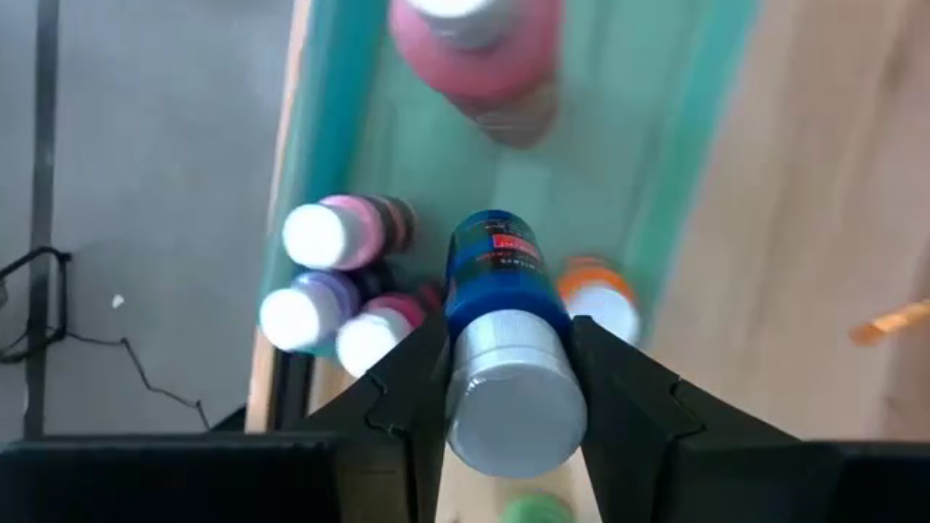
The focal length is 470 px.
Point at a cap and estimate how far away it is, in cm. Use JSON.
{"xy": [518, 411], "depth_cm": 8.3}
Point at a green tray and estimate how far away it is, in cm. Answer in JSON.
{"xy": [599, 188], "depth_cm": 26.0}
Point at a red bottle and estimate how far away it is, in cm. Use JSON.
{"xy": [475, 44], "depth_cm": 12.3}
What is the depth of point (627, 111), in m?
0.25
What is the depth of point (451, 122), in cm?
26.9
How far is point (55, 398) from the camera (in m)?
1.44
